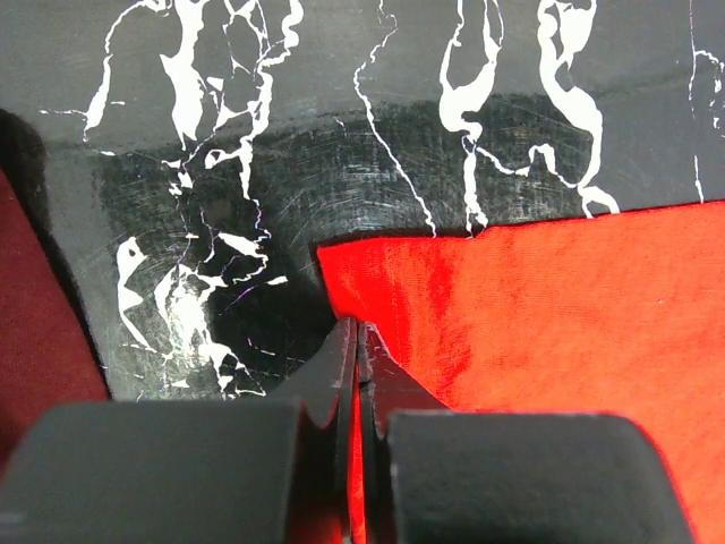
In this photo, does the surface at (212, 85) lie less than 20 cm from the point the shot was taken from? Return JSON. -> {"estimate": true}
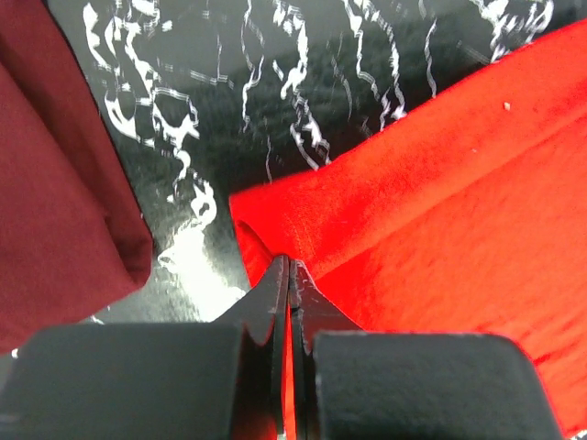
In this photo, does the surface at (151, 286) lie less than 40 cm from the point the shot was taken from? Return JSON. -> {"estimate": true}
